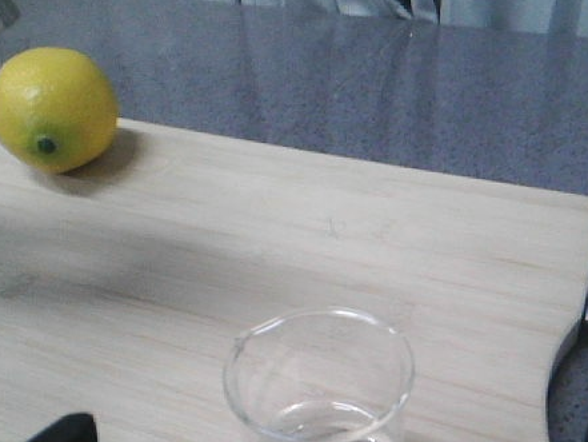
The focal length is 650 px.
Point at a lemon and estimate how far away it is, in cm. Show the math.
Position in the image: (51, 107)
Endpoints: (23, 51), (80, 165)
Size in pixels = sqrt((80 - 23)**2 + (165 - 51)**2) = 127 px
Actual size ~ 6.9 cm
Distance from the camera = focal length * actual size / size in pixels = 650 * 6.9 / 127 = 35.3 cm
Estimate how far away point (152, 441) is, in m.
0.231
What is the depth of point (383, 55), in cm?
60.7
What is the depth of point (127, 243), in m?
0.334
